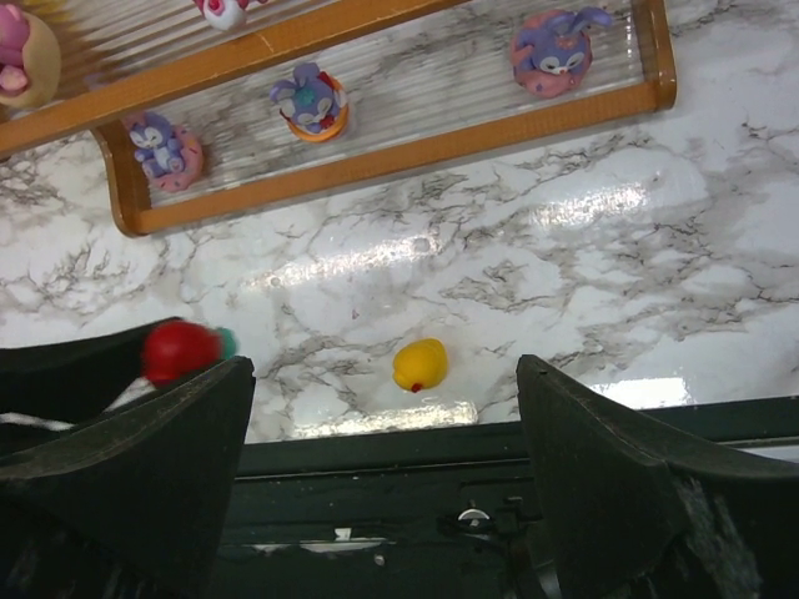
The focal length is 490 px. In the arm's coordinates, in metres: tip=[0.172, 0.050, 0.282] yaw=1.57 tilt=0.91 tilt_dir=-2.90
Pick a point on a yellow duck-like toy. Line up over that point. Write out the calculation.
Yellow duck-like toy: pixel (420, 362)
Where the gripper would land: (489, 325)
Error right in the image ≈ -0.047 m
Error up in the image ≈ -0.026 m
Image right, in the arm's axes = (cos(yaw), sin(yaw)) = (cos(1.57), sin(1.57)) = (0.001, 1.000)
Image up, in the arm's axes = (-sin(yaw), cos(yaw)) = (-1.000, 0.001)
Move = error right · image right + error up · image up = -0.047 · (0.001, 1.000) + (-0.026) · (-1.000, 0.001) = (0.026, -0.047) m
Goal = tip + move = (0.172, 0.050) + (0.026, -0.047) = (0.198, 0.003) m
Length of the move = √(0.026² + (-0.047)²) = 0.054 m
Lined up already (within 0.02 m)? 0.054 ≥ 0.02, so no
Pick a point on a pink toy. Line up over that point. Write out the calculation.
Pink toy: pixel (551, 50)
Where the gripper would land: (489, 325)
Error right in the image ≈ 0.052 m
Error up in the image ≈ 0.186 m
Image right, in the arm's axes = (cos(yaw), sin(yaw)) = (cos(1.57), sin(1.57)) = (0.001, 1.000)
Image up, in the arm's axes = (-sin(yaw), cos(yaw)) = (-1.000, 0.001)
Move = error right · image right + error up · image up = 0.052 · (0.001, 1.000) + 0.186 · (-1.000, 0.001) = (-0.186, 0.052) m
Goal = tip + move = (0.172, 0.050) + (-0.186, 0.052) = (-0.014, 0.102) m
Length of the move = √((-0.186)² + 0.052²) = 0.193 m
Lined up already (within 0.02 m)? 0.193 ≥ 0.02, so no
